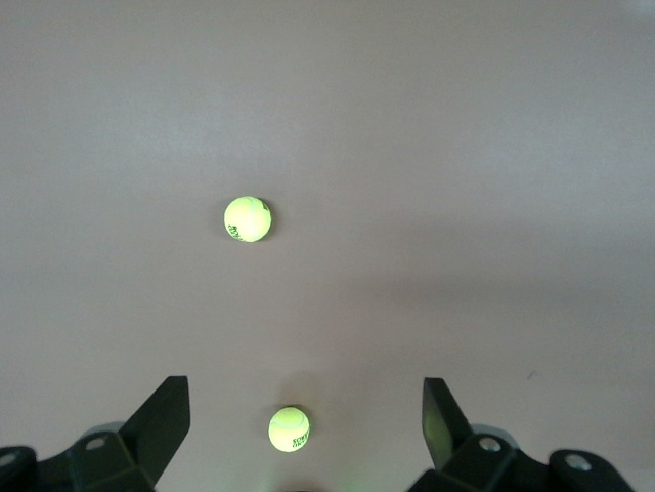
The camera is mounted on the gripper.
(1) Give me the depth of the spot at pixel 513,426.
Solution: It's 70.2 centimeters away.
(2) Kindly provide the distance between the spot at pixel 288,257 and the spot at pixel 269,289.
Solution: I get 6.1 centimeters.
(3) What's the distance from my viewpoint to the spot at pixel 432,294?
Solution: The spot at pixel 432,294 sits about 65.5 centimeters away.
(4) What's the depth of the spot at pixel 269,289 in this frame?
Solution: Estimated at 65.0 centimeters.
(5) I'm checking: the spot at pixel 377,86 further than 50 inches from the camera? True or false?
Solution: false
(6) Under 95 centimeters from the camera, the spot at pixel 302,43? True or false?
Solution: true
